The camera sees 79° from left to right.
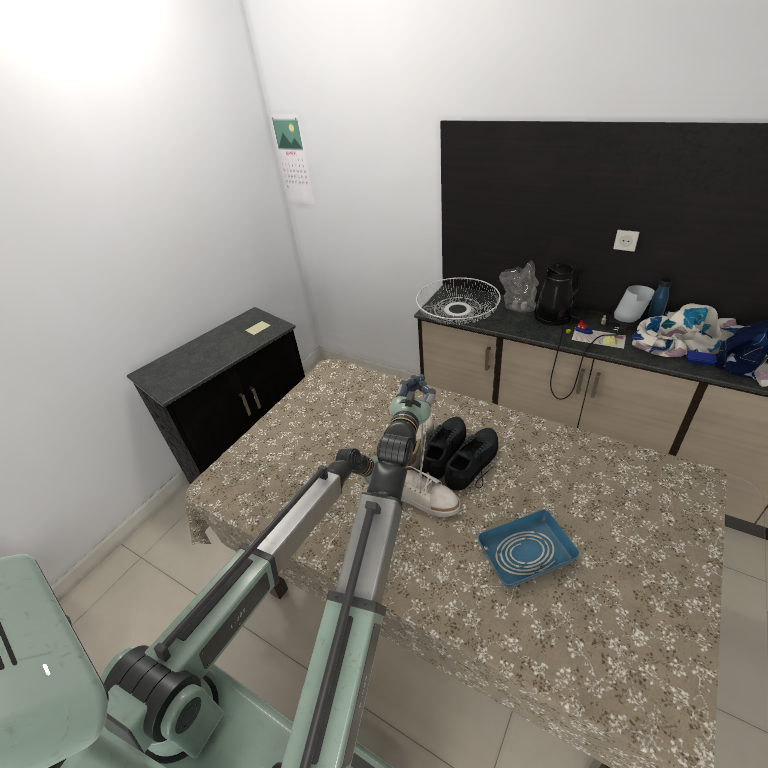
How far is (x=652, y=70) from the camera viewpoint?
1612 mm

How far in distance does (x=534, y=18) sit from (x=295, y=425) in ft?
5.764

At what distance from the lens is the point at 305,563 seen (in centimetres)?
138.5

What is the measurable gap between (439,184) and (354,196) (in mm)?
519

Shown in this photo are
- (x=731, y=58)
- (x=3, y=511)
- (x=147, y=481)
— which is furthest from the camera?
(x=147, y=481)

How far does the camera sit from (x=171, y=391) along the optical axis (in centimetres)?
201.4

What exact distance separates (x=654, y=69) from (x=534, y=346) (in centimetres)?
107.8

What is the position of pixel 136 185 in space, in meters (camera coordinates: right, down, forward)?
(-1.067, -0.856, 2.002)

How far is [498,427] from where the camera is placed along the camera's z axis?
68.71 inches

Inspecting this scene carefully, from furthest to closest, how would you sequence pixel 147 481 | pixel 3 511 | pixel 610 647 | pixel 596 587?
pixel 147 481 > pixel 3 511 > pixel 596 587 > pixel 610 647

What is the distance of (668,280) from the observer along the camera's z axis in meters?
1.933

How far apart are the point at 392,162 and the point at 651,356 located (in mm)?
1499

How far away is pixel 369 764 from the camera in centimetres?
139.8

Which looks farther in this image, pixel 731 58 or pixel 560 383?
pixel 560 383

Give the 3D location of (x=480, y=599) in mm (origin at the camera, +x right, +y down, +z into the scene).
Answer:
(261, 583, 1256)

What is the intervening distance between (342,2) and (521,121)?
933 millimetres

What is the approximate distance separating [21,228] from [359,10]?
1.612 metres

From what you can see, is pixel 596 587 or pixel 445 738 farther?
pixel 445 738

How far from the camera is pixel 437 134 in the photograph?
2.112 m

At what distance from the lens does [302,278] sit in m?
3.107

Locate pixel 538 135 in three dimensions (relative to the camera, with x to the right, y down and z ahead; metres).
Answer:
(0.631, -1.015, 1.895)

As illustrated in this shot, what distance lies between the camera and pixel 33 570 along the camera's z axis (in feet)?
1.483

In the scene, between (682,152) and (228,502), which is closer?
(228,502)
